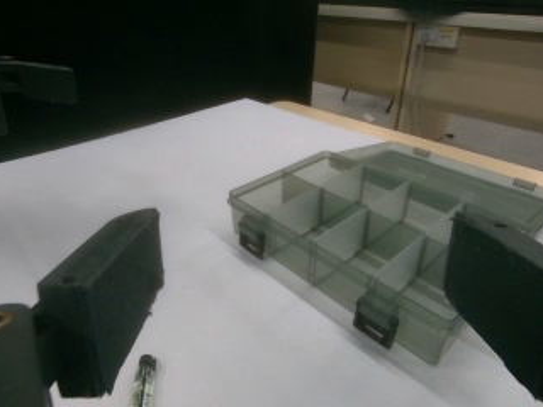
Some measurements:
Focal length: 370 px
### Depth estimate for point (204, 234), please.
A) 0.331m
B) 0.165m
A) 0.331m

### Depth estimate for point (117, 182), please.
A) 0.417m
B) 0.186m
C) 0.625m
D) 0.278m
A) 0.417m

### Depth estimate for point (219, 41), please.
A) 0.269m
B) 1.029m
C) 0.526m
B) 1.029m

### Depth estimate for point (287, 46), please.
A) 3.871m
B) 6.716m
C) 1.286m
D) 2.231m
C) 1.286m

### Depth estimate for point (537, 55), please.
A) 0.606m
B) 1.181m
B) 1.181m

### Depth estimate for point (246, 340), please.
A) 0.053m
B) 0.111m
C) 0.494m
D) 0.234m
D) 0.234m

